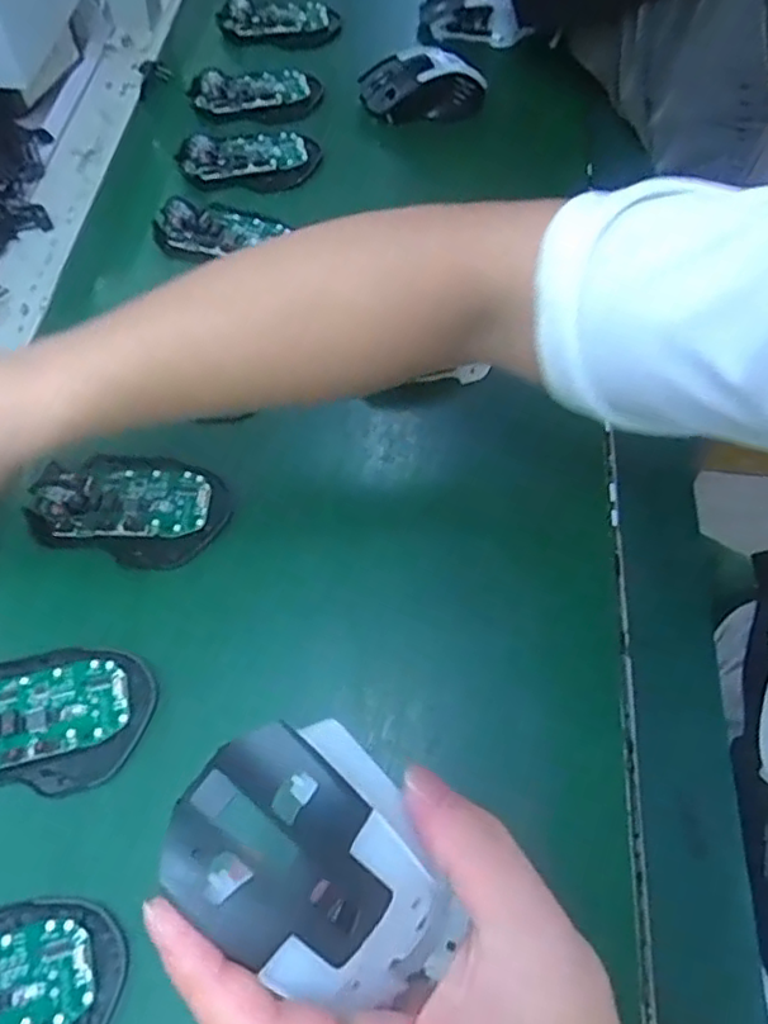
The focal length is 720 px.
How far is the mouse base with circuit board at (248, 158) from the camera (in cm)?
59.4
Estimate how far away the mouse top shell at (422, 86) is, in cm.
63.9
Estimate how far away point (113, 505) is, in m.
0.43
